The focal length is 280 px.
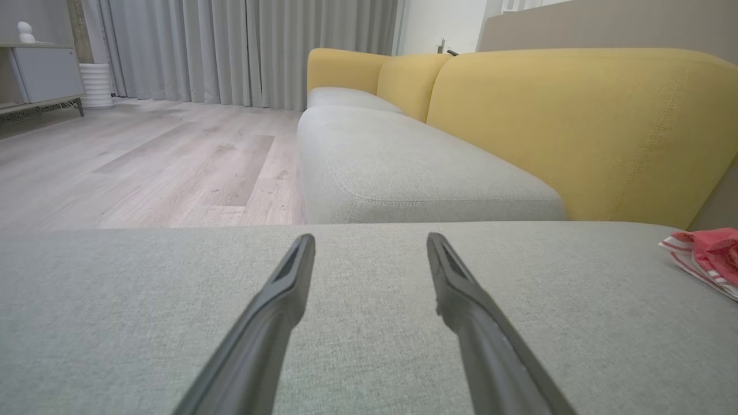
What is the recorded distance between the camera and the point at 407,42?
2.701m

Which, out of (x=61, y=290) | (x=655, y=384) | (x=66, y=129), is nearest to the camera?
(x=655, y=384)

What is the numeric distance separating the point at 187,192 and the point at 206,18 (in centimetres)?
265.3

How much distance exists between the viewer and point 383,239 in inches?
12.22

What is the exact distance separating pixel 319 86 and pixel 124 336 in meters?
2.740

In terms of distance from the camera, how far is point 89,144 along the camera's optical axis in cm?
151.5

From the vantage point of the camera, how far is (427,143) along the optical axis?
79.4 cm

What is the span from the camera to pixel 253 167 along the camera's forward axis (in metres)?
1.489

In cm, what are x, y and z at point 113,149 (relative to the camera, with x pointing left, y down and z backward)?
(140.0, -38.4, -149.0)

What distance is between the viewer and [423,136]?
0.886 metres

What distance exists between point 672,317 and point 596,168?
1.690 feet

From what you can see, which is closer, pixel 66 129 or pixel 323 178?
pixel 323 178

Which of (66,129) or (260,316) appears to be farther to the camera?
(66,129)

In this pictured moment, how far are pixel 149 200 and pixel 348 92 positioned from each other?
1569mm

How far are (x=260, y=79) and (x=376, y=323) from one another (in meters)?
3.556

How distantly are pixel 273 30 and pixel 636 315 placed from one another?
142.75 inches

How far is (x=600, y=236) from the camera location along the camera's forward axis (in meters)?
0.378

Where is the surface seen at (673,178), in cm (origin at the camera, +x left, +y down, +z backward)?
(-63.9, -8.5, -55.8)

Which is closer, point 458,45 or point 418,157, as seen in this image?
point 418,157

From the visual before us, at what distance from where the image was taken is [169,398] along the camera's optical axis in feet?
0.446

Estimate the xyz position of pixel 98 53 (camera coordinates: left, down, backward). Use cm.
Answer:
(259.3, -160.1, -254.9)

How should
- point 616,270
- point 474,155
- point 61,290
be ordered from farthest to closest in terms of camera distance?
point 474,155 > point 616,270 > point 61,290

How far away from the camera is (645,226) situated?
48.2cm
